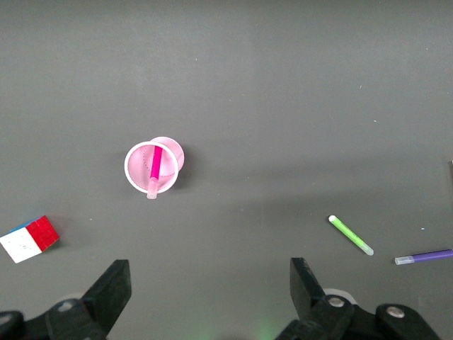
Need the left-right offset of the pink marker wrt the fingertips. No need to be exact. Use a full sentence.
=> The arm's lateral step to align the jaws with the pink marker is 118 mm to the left.
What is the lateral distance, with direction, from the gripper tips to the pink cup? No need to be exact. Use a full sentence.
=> I need to move sideways to line up with the pink cup, and the move is 156 mm to the left.
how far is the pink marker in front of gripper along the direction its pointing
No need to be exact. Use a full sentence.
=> Projected onto the approach axis, the distance from the fingertips to the pink marker comes to 304 mm.
